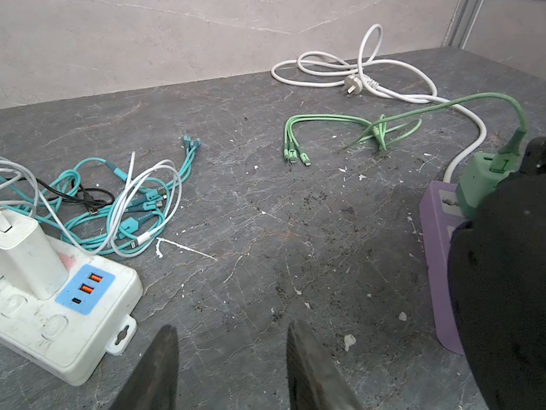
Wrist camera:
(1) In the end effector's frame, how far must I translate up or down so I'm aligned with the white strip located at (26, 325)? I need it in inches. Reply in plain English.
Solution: The TCP, moving up or down in the tool frame to center on the white strip located at (26, 325), needs to go 4.0 inches down.
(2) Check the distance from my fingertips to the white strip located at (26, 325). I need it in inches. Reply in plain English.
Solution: The separation between the fingertips and the white strip located at (26, 325) measures 7.8 inches.
